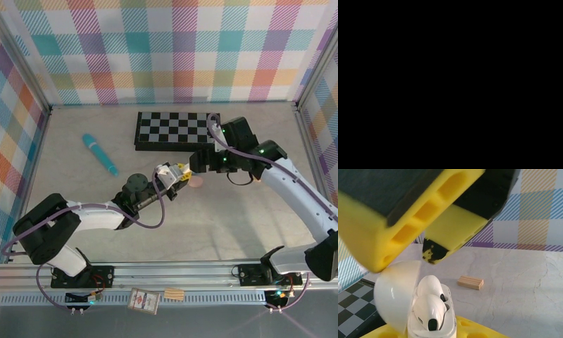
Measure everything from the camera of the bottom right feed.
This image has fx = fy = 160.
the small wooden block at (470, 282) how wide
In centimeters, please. 3.0 cm
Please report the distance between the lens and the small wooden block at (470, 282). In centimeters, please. 39.7 cm
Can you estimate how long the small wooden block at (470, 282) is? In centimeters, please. 6.2 cm
